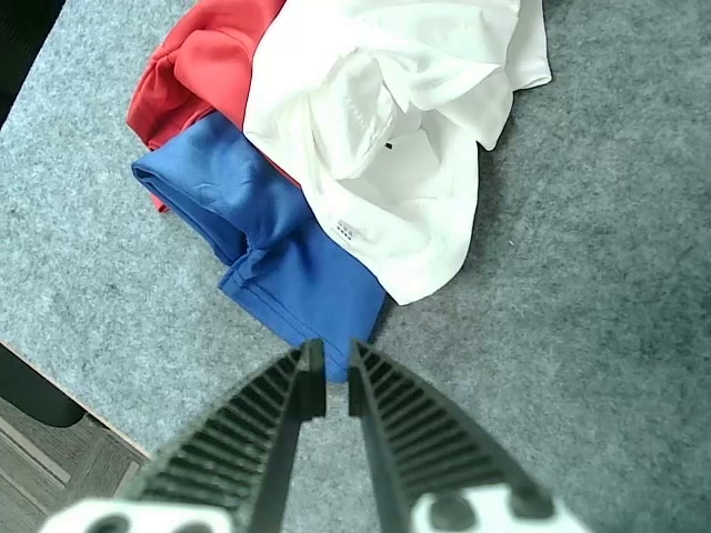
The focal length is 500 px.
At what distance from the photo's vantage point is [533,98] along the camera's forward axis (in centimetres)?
28.5

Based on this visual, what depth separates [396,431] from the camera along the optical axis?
91 mm

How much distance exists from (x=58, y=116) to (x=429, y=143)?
0.286 m

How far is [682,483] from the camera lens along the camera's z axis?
24.2 centimetres

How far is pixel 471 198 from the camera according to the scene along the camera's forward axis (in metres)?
0.250

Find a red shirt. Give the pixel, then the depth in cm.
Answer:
(196,61), 26.6 cm

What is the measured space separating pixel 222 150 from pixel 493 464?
235 millimetres

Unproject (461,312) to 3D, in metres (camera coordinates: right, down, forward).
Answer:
(0.060, 0.025, 0.280)

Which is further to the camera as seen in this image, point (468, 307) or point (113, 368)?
point (113, 368)

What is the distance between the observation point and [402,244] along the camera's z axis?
228 mm

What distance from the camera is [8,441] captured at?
1170 millimetres

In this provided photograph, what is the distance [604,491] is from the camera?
248 millimetres

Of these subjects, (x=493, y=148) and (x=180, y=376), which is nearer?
(x=493, y=148)

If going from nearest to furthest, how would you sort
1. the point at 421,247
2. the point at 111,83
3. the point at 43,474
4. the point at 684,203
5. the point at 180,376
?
the point at 421,247
the point at 684,203
the point at 180,376
the point at 111,83
the point at 43,474

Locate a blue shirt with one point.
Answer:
(267,243)

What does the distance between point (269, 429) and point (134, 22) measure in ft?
1.227

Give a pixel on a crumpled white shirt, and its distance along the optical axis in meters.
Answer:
[390,123], 0.216 meters

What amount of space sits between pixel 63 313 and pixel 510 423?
30.2cm

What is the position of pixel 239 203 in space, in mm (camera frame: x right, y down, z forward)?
(-60, -33, 261)

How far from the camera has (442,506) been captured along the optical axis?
7.2 cm
